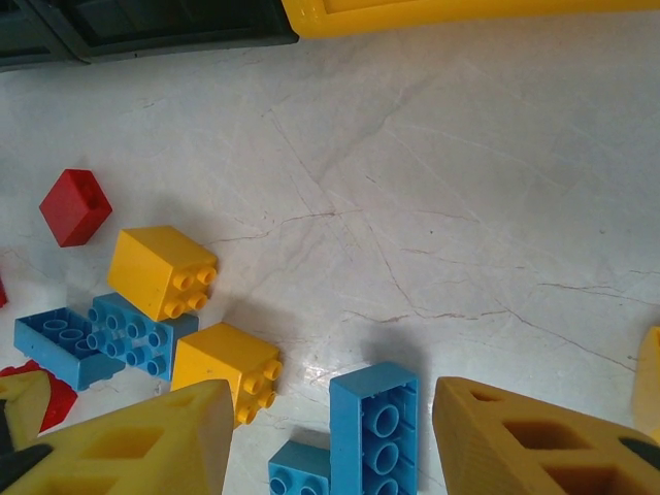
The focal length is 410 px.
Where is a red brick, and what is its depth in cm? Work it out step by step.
Pixel: (75, 206)
Edge pixels: (59, 177), (91, 237)
Span in the image = sqrt((91 - 59)^2 + (237 - 177)^2) = 68 px
Physical span ≈ 4.0 cm
Depth = focal length * physical span / span in the image = 410 * 4.0 / 68 = 24.1 cm
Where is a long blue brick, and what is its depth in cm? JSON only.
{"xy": [373, 423], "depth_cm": 15.4}
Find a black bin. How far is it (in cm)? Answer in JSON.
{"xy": [156, 25], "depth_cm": 16.8}
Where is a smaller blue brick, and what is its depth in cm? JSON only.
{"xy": [300, 469], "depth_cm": 18.4}
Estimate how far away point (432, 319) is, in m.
0.169
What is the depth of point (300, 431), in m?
0.204
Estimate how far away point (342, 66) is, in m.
0.173
